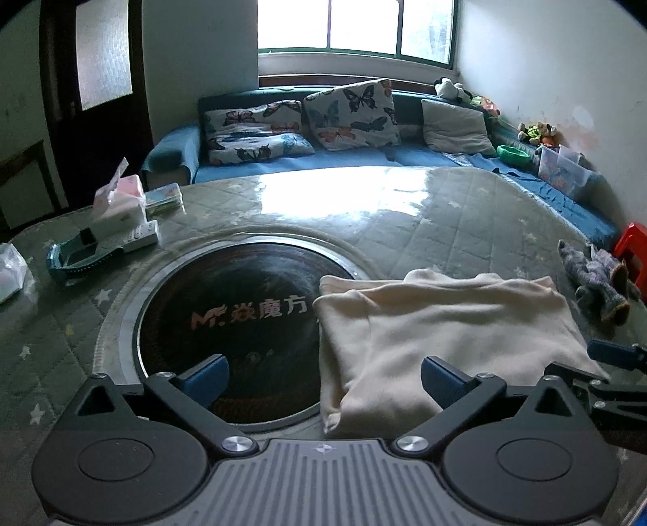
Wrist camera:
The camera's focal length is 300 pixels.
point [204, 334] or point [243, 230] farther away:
Point [243, 230].
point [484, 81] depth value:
1.95 metres.
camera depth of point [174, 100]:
1.39 metres.
